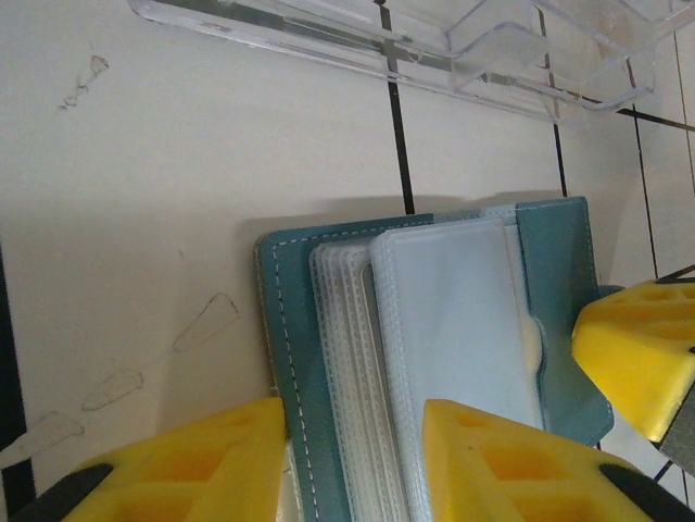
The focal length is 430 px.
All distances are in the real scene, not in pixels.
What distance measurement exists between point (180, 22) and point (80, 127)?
3.2 cm

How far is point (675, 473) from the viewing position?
24.3 cm

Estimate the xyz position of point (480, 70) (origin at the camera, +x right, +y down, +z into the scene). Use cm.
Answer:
(4.8, -6.8, 15.1)

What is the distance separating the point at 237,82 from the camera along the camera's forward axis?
9.9 centimetres

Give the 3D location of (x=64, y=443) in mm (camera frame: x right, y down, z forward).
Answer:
(-49, 31, 74)

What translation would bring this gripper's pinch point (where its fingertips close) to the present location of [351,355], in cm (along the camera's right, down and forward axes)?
(0.0, -1.2, 0.8)

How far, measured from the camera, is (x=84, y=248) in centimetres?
7.8

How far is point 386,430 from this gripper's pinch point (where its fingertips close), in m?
0.013

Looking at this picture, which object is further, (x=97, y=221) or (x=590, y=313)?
(x=590, y=313)

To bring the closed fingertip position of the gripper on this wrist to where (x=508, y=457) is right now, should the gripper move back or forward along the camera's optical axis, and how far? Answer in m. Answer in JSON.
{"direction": "back", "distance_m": 0.023}

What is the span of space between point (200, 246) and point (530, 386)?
111mm

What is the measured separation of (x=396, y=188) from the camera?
12.7 cm

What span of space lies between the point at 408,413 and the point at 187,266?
0.061m

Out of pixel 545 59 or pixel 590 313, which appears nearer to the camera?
pixel 590 313

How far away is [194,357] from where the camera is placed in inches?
3.48

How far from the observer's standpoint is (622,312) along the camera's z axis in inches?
6.14

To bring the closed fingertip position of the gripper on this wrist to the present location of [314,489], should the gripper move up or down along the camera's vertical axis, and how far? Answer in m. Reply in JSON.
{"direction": "down", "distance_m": 0.019}

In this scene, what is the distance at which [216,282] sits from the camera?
0.092 m

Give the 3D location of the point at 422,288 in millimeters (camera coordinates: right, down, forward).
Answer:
(19, 6, 108)

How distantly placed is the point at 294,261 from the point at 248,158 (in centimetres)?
2.6

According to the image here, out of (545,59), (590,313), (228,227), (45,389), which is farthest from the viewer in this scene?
(545,59)

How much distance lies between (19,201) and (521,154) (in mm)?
163

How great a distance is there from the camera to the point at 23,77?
7.4 cm

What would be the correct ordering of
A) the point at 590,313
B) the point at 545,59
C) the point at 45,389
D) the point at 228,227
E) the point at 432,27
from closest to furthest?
1. the point at 45,389
2. the point at 228,227
3. the point at 432,27
4. the point at 590,313
5. the point at 545,59

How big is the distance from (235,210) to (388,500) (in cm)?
7.8

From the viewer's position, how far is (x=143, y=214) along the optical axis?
8.4cm

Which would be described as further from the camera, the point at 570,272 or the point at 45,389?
the point at 570,272
